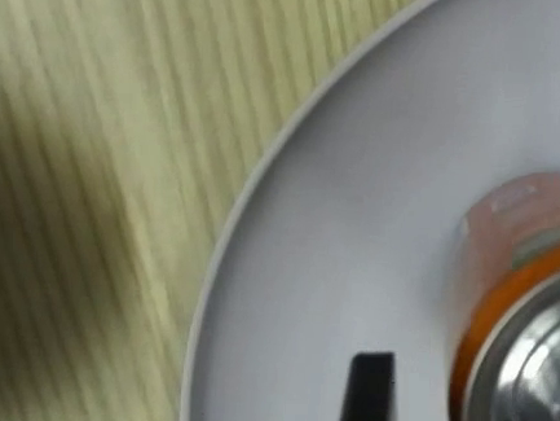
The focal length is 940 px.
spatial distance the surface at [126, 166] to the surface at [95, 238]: 0.8 in
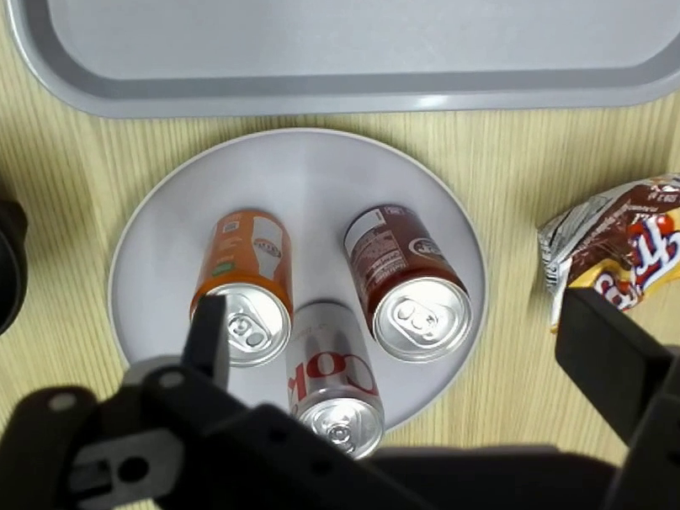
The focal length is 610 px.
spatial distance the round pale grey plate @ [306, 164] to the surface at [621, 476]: 12.9 in
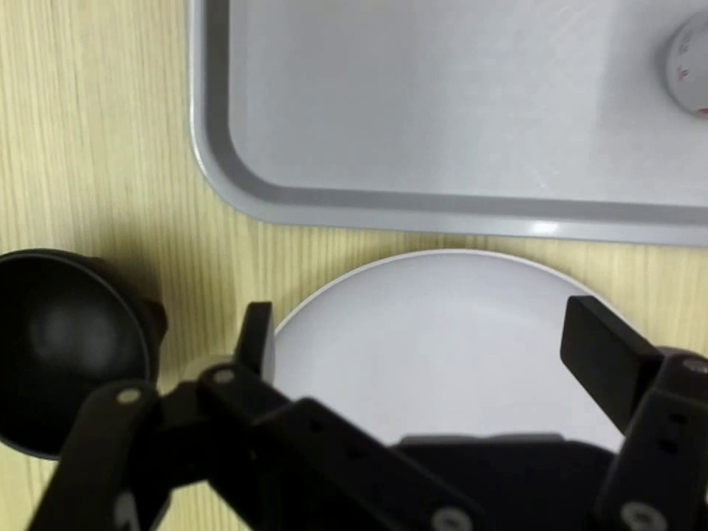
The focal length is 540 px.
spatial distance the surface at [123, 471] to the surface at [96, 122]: 11.3 in
